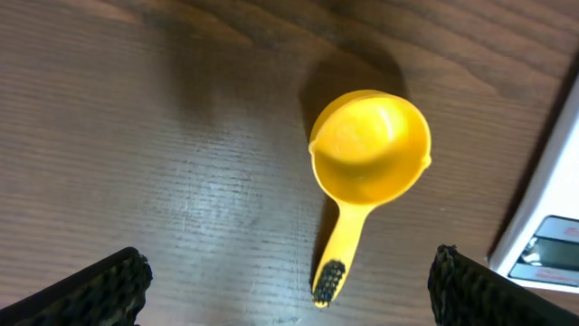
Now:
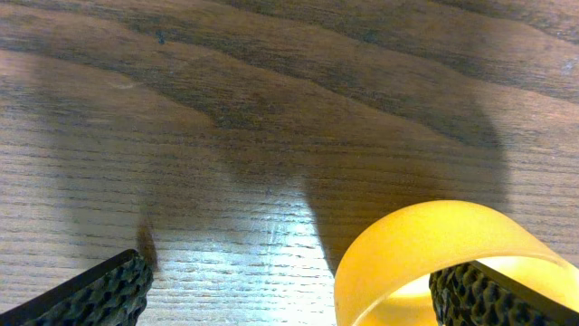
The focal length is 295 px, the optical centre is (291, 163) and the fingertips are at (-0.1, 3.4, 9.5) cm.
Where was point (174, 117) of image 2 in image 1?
[235, 39]
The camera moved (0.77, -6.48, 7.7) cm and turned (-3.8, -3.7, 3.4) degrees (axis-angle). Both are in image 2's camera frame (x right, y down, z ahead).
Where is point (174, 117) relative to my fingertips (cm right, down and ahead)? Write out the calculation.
In image 1: (235, 39)
Lens distortion: small
With the camera's turn undone = (235, 39) rotated by (3.8, 3.7, -3.4) degrees = (245, 20)
Disparity in y = 20 - 117 = -97 px
Pixels from centre = 20 - 163 = -143 px
Depth = (focal length × move down - pixels from centre × move ahead) / disparity = (295 × (-6.48) - (-143) × 7.7) / (-97) = (-1911.6 - (-1101.1)) / (-97) = -810.5 / (-97) = 8.4 cm
Right of the camera = (x - centre x) × depth / focal length = (174 - 291) × 8.4 / 295 = -3.3 cm
Down from the camera = (y - centre y) × depth / focal length = (117 - 163) × 8.4 / 295 = -1.3 cm
Offset = (right, down, depth) - fingertips = (-3.3, -1.3, 8.4) - (-0.1, 3.4, 9.5) = (-3.2, -4.7, -1.1) cm
Between the fingers? no
